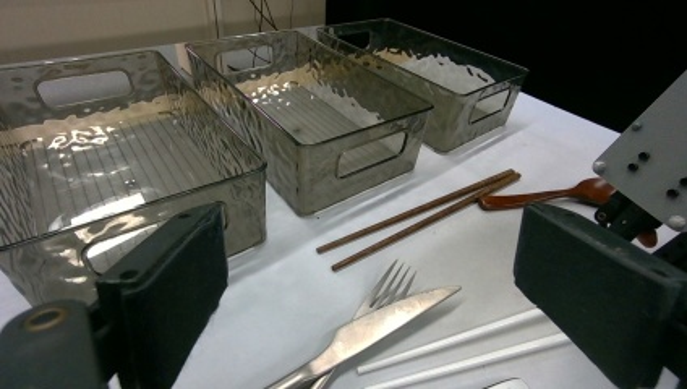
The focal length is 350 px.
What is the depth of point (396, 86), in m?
0.369
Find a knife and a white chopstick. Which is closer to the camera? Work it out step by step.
Knife: pixel (358, 334), depth ~ 22.6 cm
White chopstick: pixel (506, 321), depth ~ 25.4 cm
Compare the depths: 22.6 < 25.4
Closer: knife
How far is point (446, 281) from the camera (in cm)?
27.7
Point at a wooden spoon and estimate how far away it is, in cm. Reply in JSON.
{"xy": [592, 190], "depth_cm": 36.1}
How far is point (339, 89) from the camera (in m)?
0.451
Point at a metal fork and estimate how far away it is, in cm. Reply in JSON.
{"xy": [388, 292], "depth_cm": 26.1}
